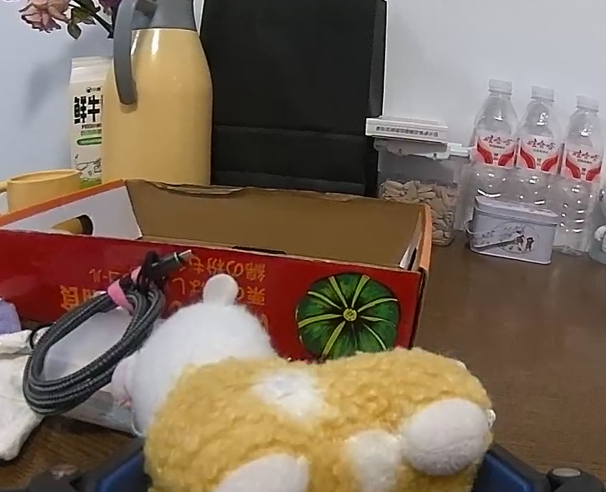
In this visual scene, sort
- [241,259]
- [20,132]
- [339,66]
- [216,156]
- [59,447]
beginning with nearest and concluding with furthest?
[59,447], [241,259], [339,66], [216,156], [20,132]

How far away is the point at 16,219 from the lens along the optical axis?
1.259 ft

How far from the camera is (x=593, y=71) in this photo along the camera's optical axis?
636mm

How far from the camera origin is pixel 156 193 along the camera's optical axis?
545 millimetres

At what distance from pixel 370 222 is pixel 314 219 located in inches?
2.19

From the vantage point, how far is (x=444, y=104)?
0.715 m

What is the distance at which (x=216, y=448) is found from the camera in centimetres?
9.3

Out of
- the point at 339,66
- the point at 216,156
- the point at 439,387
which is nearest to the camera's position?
the point at 439,387

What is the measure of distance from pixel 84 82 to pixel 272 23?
0.276m

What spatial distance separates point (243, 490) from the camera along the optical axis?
87 mm

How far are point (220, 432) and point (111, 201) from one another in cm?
47.3

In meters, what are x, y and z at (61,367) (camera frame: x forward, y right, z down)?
(0.227, -0.119, 0.056)

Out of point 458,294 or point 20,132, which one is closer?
point 458,294

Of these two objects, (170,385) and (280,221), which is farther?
(280,221)

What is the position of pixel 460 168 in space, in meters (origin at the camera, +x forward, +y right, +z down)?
(0.604, 0.189, -0.098)

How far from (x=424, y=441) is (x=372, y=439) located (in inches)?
0.42

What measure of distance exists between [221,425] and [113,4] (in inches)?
27.24

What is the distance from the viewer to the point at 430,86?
715 millimetres

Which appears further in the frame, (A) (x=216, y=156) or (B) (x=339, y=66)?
(A) (x=216, y=156)

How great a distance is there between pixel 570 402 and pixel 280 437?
260mm

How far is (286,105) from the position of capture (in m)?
0.669

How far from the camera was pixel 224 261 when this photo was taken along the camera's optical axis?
29.4cm

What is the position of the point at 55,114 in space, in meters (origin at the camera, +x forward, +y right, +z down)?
(0.904, -0.480, -0.270)
